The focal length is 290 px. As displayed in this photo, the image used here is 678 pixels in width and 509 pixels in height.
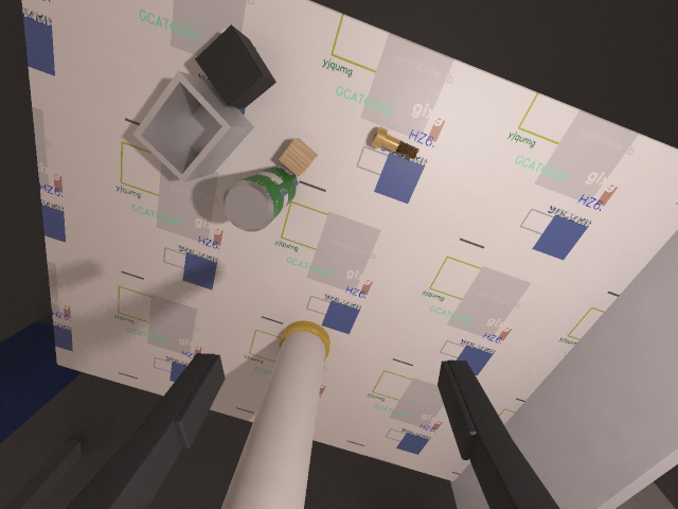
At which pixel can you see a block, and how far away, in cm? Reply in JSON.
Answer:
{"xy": [298, 157], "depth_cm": 36.4}

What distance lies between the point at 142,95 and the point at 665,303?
0.746 meters

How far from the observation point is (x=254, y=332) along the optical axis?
52.4cm

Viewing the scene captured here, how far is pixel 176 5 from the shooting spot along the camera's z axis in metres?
0.338

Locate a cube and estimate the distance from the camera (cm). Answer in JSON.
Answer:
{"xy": [235, 68], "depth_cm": 31.2}

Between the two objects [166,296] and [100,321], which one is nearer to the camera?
[166,296]

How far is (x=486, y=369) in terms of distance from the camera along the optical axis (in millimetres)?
520

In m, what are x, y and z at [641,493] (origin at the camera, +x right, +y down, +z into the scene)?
(1.137, 0.898, 1.083)

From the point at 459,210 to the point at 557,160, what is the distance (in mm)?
133

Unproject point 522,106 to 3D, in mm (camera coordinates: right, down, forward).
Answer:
(225, -181, 353)

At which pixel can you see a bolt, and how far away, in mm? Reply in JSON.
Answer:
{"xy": [393, 143], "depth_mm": 362}

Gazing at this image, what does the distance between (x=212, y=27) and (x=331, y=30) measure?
0.142m

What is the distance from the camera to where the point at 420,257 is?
44.2cm

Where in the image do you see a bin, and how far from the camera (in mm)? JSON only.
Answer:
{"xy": [192, 127], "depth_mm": 388}

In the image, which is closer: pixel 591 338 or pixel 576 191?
pixel 576 191

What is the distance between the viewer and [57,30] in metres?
0.356

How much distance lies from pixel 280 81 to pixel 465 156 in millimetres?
257

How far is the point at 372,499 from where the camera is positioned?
2065 millimetres

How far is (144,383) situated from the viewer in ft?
1.964

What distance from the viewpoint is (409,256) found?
1.452 ft

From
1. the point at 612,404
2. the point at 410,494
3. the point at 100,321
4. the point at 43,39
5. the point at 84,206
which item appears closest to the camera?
the point at 43,39

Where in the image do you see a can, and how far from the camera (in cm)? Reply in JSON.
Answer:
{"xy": [260, 197], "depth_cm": 28.5}
